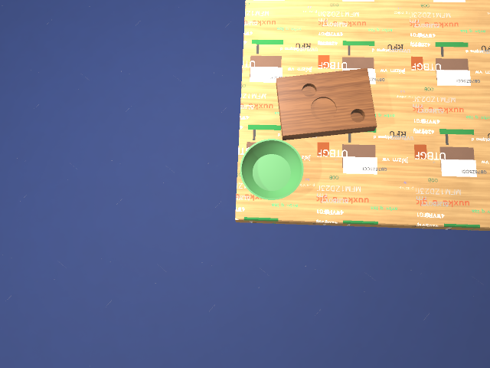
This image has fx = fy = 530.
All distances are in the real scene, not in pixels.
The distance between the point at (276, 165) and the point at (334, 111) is 148 mm.
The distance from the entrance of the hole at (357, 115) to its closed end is 18 mm.
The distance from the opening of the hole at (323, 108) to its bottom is 5 mm.
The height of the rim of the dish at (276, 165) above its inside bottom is 24 mm.
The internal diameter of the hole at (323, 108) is 48 mm.
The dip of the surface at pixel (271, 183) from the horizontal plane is 0°.
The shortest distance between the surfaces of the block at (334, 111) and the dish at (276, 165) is 9 mm.
